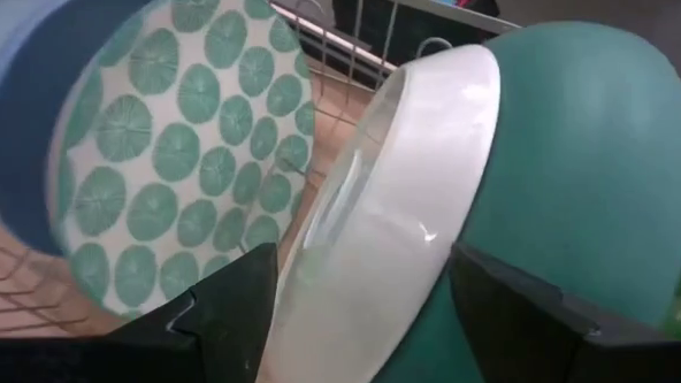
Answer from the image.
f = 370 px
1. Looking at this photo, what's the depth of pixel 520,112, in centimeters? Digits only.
11.1
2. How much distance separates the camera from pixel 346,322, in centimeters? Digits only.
11.7
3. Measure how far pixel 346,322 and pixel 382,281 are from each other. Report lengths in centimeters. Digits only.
1.9
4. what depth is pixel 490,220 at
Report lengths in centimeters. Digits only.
10.7
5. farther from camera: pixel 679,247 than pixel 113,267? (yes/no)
No.
